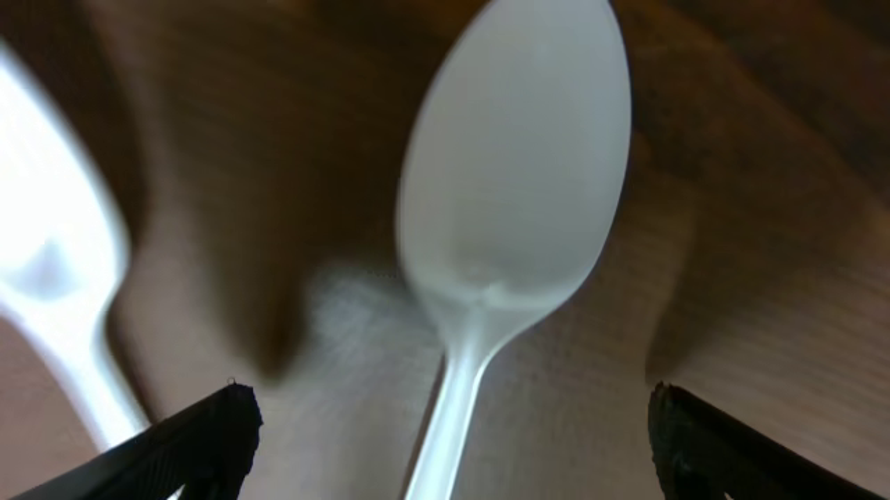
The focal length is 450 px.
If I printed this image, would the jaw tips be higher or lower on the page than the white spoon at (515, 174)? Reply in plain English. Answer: The jaw tips are lower in the image.
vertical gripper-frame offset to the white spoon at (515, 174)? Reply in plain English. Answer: Nudge it 4.9 centimeters up.
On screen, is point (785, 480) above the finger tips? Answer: No.
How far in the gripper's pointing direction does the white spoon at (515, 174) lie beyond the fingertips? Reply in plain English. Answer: 0.8 centimeters along the approach axis.
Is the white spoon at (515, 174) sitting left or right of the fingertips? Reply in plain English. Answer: It's right for the white spoon at (515, 174).
